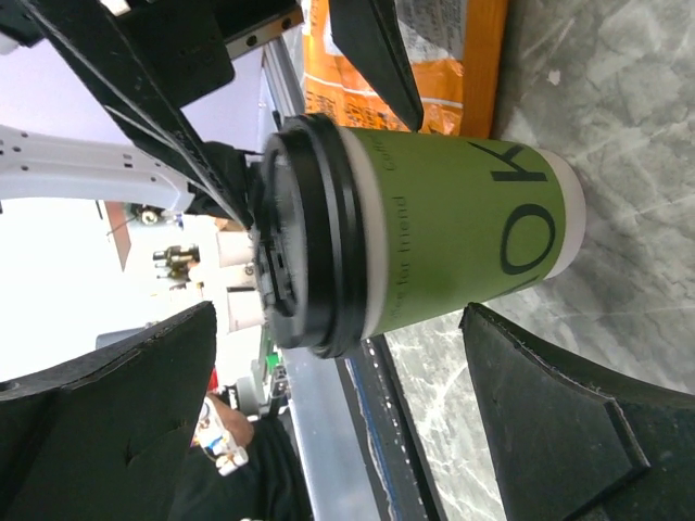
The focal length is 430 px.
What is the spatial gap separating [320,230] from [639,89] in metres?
0.120

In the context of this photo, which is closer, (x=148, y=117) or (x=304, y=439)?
(x=148, y=117)

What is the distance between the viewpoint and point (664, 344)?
147 mm

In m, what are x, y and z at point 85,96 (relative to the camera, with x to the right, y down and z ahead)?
(-0.438, -0.263, 0.684)

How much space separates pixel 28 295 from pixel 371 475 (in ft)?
8.988

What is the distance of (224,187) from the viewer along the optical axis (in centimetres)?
16.7

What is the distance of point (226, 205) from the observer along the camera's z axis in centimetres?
17.2

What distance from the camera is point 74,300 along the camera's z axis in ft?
8.290

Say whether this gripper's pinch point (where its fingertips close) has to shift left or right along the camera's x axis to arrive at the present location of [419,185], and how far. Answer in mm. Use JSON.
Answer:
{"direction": "right", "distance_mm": 25}

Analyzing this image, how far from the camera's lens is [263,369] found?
1015 mm

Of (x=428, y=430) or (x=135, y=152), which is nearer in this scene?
(x=428, y=430)

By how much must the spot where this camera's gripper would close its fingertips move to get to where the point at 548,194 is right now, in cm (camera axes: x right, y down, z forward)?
(7.8, -4.2, 1.1)

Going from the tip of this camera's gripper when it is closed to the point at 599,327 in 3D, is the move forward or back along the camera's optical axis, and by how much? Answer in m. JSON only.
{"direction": "forward", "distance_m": 0.021}

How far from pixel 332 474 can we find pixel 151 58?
0.587m

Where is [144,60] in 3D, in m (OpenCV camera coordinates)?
(-0.075, -0.071, 0.151)

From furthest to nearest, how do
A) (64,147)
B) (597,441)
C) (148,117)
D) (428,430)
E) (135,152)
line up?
(135,152), (64,147), (428,430), (148,117), (597,441)

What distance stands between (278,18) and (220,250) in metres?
0.751

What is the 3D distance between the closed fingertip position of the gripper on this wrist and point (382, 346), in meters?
0.248

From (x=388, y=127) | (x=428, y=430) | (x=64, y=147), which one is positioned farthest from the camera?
(x=64, y=147)

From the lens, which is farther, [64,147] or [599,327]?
[64,147]

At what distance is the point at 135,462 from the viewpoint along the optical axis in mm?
93

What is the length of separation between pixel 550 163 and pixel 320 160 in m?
0.099

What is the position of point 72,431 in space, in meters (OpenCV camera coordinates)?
(-0.049, 0.030, 0.073)

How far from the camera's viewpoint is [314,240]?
122mm

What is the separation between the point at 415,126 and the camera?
192 millimetres

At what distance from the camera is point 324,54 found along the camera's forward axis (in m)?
0.318

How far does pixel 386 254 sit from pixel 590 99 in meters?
0.106
